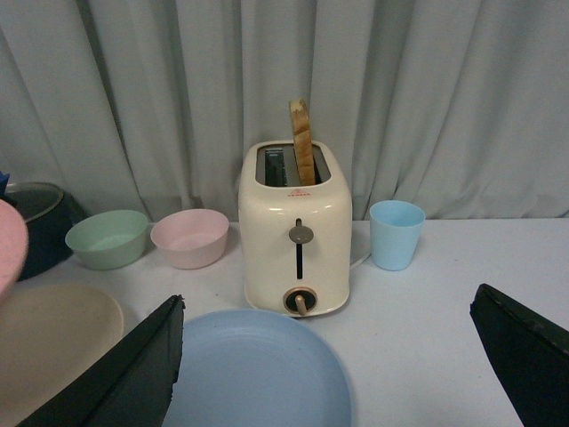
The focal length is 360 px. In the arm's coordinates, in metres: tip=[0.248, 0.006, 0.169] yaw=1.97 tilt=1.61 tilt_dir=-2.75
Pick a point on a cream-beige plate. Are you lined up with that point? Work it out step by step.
Cream-beige plate: pixel (58, 328)
Where the gripper would land if lowered straight down: below the image
Error right in the image ≈ -0.290 m
Error up in the image ≈ 0.236 m
Image right, in the arm's axes = (cos(yaw), sin(yaw)) = (cos(1.97), sin(1.97)) = (-0.389, 0.921)
Image up, in the arm's axes = (-sin(yaw), cos(yaw)) = (-0.921, -0.389)
Move = error right × image right + error up × image up = -0.290 × (-0.389, 0.921) + 0.236 × (-0.921, -0.389) = (-0.105, -0.359) m
New position = tip + move = (0.248, 0.006) + (-0.105, -0.359) = (0.143, -0.353) m
Length of the move = √((-0.105)² + (-0.359)²) = 0.374 m
Lined up (within 0.02 m)? 0.374 ≥ 0.02, so no
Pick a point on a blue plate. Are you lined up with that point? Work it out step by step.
Blue plate: pixel (255, 368)
Where the gripper would land if lowered straight down: below the image
Error right in the image ≈ -0.046 m
Error up in the image ≈ 0.177 m
Image right, in the arm's axes = (cos(yaw), sin(yaw)) = (cos(1.97), sin(1.97)) = (-0.389, 0.921)
Image up, in the arm's axes = (-sin(yaw), cos(yaw)) = (-0.921, -0.389)
Move = error right × image right + error up × image up = -0.046 × (-0.389, 0.921) + 0.177 × (-0.921, -0.389) = (-0.145, -0.111) m
New position = tip + move = (0.248, 0.006) + (-0.145, -0.111) = (0.103, -0.105) m
Length of the move = √((-0.145)² + (-0.111)²) = 0.183 m
Lined up (within 0.02 m)? 0.183 ≥ 0.02, so no
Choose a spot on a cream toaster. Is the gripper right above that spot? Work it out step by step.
Cream toaster: pixel (295, 226)
Where the gripper would land if lowered straight down: below the image
Error right in the image ≈ 0.000 m
Error up in the image ≈ 0.231 m
Image right, in the arm's axes = (cos(yaw), sin(yaw)) = (cos(1.97), sin(1.97)) = (-0.389, 0.921)
Image up, in the arm's axes = (-sin(yaw), cos(yaw)) = (-0.921, -0.389)
Move = error right × image right + error up × image up = 0.000 × (-0.389, 0.921) + 0.231 × (-0.921, -0.389) = (-0.213, -0.090) m
New position = tip + move = (0.248, 0.006) + (-0.213, -0.090) = (0.035, -0.084) m
Length of the move = √((-0.213)² + (-0.090)²) = 0.231 m
Lined up (within 0.02 m)? 0.231 ≥ 0.02, so no
